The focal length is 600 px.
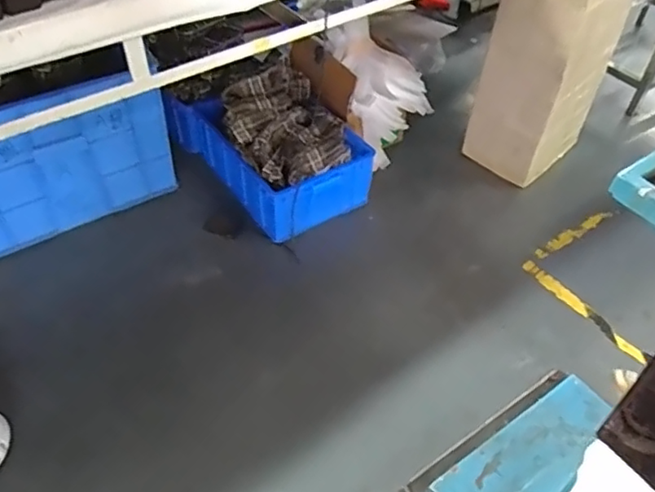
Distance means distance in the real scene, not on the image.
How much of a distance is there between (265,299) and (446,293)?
51.6cm

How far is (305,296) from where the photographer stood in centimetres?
163.9

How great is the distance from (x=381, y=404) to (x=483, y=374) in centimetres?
23.1

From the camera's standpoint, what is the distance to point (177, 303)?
158.3cm

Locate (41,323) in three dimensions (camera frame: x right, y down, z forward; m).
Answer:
(-0.758, 0.206, 1.578)

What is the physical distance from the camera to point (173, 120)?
1.910m

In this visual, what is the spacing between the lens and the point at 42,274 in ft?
5.473

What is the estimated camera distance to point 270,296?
5.247 feet

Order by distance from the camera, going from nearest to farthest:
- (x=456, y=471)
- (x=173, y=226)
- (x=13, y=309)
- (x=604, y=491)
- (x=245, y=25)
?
(x=604, y=491) → (x=456, y=471) → (x=13, y=309) → (x=173, y=226) → (x=245, y=25)

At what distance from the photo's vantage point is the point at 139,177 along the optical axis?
1.781 metres

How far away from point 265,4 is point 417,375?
2.807ft

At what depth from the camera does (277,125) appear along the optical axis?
1606 millimetres

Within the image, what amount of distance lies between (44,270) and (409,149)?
1.156 metres

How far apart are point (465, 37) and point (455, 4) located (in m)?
0.148

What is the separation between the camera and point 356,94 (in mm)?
1815

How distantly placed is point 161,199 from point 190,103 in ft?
1.073

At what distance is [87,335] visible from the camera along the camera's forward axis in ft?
5.204

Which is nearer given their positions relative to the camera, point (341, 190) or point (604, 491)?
point (604, 491)

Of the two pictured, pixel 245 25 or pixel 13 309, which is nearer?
pixel 13 309

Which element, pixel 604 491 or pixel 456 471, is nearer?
pixel 604 491

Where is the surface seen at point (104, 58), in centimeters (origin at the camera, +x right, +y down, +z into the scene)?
(-61.5, -51.8, 164.5)

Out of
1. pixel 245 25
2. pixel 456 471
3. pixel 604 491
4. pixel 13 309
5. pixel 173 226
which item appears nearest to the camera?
pixel 604 491

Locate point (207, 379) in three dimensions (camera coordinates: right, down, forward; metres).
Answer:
(-0.265, 0.294, 1.315)
